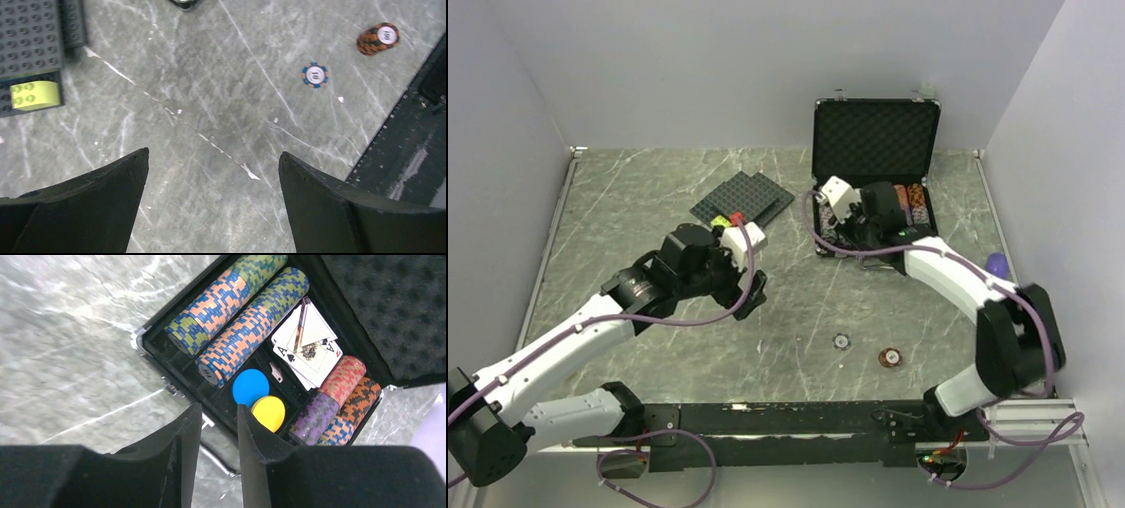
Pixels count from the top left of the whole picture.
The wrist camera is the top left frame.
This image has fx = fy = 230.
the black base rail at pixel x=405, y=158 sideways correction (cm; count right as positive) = 27.9
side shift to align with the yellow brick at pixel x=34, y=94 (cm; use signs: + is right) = -24.7
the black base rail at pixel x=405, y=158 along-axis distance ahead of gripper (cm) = 9.9
